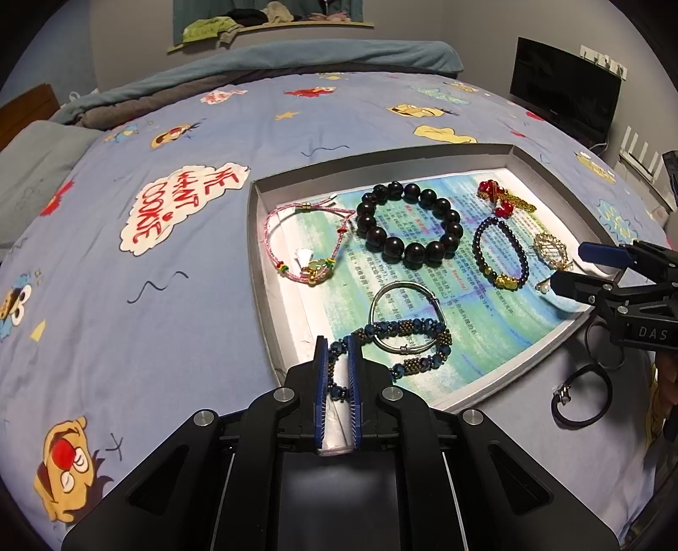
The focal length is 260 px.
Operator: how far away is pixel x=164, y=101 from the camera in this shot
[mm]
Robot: 604 mm.
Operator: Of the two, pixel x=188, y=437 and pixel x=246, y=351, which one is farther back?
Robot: Pixel x=246, y=351.
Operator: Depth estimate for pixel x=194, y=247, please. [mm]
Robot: 185 mm.
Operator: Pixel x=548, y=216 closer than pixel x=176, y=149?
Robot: Yep.
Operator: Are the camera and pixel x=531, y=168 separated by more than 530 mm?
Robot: Nope.
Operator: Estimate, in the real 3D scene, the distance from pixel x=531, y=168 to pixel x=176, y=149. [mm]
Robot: 511 mm.
